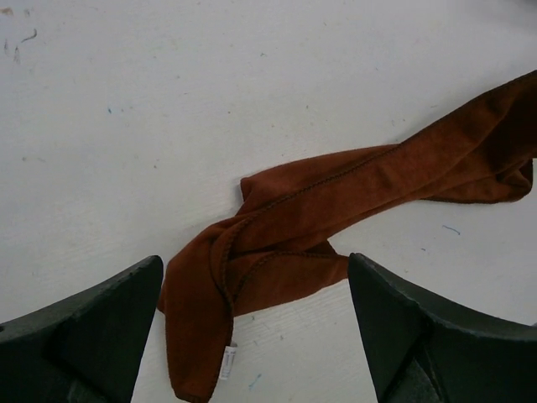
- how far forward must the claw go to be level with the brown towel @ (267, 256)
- 2.6 inches.
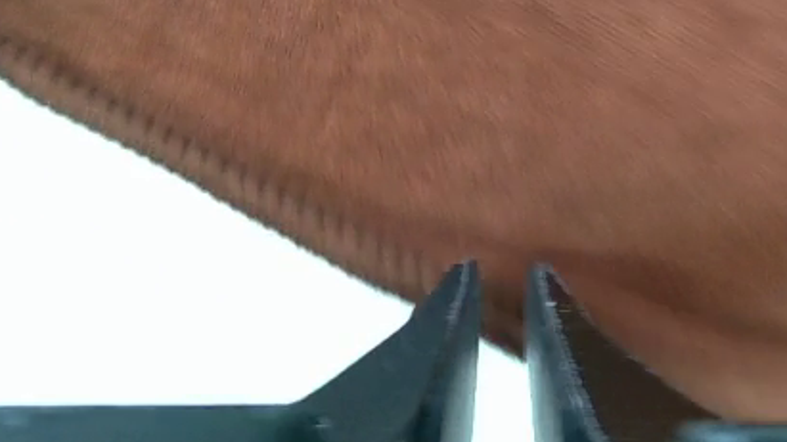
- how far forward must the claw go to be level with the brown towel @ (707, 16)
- 1.7 inches.
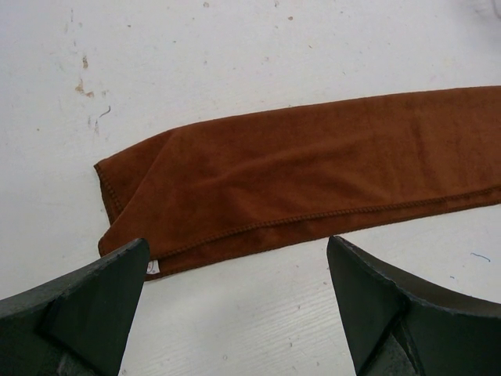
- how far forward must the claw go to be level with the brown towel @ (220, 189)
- 5.2 inches.
